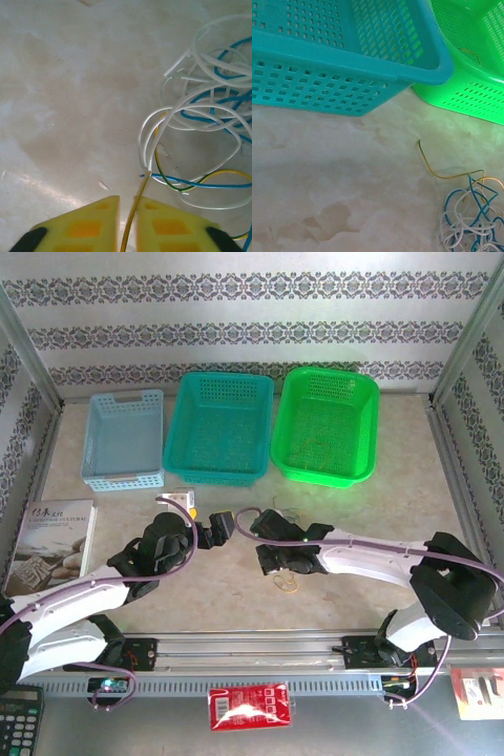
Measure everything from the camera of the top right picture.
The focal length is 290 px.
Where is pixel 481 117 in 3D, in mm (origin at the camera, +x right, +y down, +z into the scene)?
(142, -11, 394)

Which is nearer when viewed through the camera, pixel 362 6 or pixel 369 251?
pixel 369 251

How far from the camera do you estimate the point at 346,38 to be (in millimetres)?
367

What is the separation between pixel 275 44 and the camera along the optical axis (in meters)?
0.170

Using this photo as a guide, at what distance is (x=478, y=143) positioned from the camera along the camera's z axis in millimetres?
374

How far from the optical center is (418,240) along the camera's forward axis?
256 millimetres

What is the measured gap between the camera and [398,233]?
0.252 m

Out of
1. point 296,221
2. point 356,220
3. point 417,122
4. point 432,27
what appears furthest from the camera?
point 417,122

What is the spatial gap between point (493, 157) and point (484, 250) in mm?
131

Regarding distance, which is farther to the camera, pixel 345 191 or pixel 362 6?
pixel 362 6

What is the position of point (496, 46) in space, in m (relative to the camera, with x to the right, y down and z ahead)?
(0.219, -0.147, 0.532)

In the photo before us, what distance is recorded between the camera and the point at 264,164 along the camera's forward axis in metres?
0.237

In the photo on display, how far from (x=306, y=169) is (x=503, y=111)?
261 mm

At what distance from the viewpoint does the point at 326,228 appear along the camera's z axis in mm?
229

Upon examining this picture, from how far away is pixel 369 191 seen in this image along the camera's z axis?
0.866 feet

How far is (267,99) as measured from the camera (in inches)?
9.91

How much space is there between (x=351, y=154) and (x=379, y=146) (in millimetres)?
34

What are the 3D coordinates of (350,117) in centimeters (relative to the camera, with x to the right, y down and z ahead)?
(-2.8, -0.9, 30.5)

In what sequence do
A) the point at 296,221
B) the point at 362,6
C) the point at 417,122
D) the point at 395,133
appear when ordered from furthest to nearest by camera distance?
the point at 362,6, the point at 417,122, the point at 395,133, the point at 296,221

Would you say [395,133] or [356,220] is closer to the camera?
[356,220]

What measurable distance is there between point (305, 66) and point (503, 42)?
437mm

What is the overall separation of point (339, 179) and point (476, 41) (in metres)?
0.402

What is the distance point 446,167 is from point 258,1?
0.281 m
